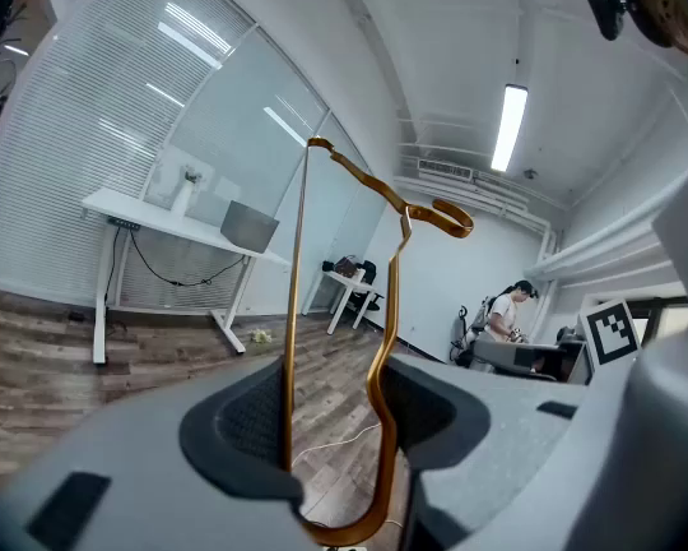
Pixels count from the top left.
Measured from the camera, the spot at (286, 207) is 181 cm away.
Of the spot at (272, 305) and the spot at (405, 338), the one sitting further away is the spot at (405, 338).
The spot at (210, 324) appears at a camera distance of 145 cm.
